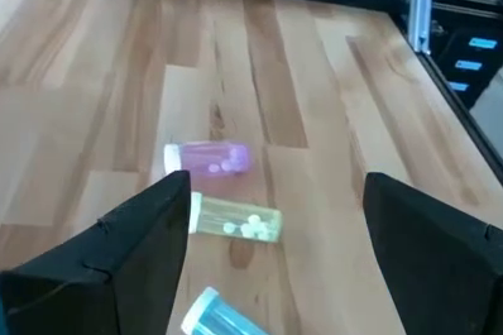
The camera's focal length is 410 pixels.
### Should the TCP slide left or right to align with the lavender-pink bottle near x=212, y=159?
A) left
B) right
A) left

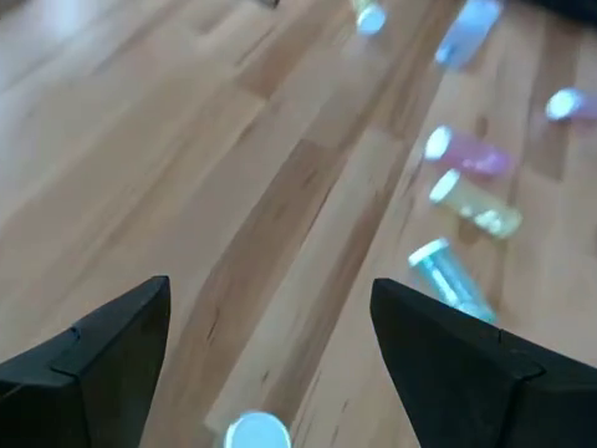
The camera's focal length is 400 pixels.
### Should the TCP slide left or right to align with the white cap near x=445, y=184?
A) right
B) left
A) right

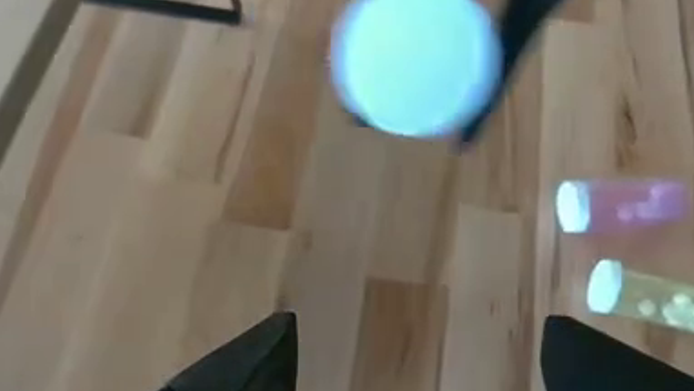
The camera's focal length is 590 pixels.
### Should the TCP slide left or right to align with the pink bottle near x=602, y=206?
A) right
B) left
A) right

